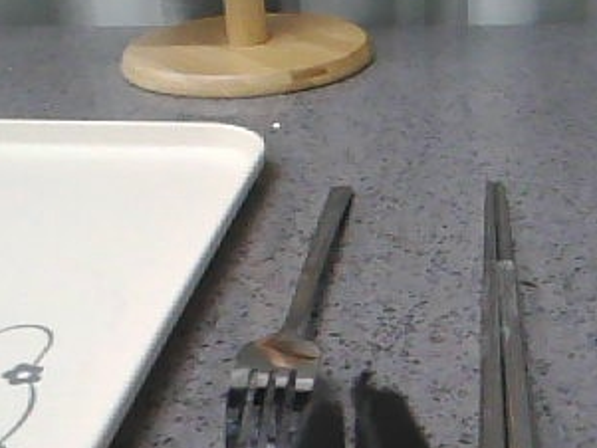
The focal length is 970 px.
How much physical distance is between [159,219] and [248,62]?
0.19m

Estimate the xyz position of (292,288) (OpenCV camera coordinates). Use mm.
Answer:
(-2, 22, 339)

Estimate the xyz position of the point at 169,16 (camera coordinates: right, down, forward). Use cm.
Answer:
(-9.0, -14.5, 68.3)

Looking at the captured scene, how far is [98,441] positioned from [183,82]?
318 millimetres

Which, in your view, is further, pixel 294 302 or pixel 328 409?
pixel 294 302

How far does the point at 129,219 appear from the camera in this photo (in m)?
0.39

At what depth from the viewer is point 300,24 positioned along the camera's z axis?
61.4 cm

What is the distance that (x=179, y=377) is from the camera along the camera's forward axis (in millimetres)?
293

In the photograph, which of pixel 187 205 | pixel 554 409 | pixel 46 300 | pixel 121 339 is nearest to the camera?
pixel 554 409

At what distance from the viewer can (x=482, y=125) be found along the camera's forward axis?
0.47 m

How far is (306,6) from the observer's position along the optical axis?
2.185ft

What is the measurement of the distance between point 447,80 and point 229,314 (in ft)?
0.87

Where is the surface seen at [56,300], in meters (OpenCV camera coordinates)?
(-0.082, 0.026, 0.337)

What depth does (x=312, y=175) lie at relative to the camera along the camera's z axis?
16.83 inches

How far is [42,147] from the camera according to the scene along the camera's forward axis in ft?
1.52

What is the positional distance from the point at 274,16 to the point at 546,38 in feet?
0.57

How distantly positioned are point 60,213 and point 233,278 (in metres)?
0.09

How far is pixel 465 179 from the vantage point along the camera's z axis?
1.358 feet

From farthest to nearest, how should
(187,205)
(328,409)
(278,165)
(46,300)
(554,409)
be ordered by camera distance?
(278,165) > (187,205) > (46,300) > (554,409) > (328,409)

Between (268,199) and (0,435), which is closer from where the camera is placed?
(0,435)

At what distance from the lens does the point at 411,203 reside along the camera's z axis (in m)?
0.39

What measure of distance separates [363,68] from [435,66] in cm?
4.2

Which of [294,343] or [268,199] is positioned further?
[268,199]
